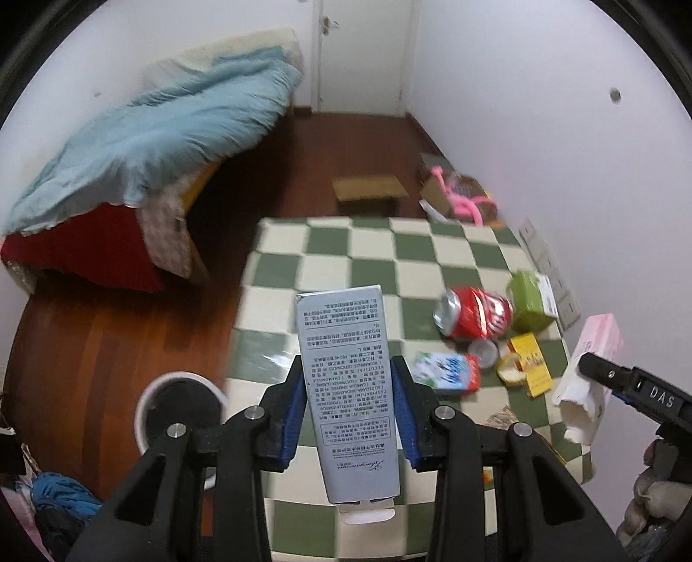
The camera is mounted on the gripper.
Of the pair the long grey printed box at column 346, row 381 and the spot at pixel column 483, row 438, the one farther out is the long grey printed box at column 346, row 381.
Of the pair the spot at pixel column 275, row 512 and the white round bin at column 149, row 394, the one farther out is the white round bin at column 149, row 394.
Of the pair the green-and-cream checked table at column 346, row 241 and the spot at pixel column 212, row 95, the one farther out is the spot at pixel column 212, row 95.
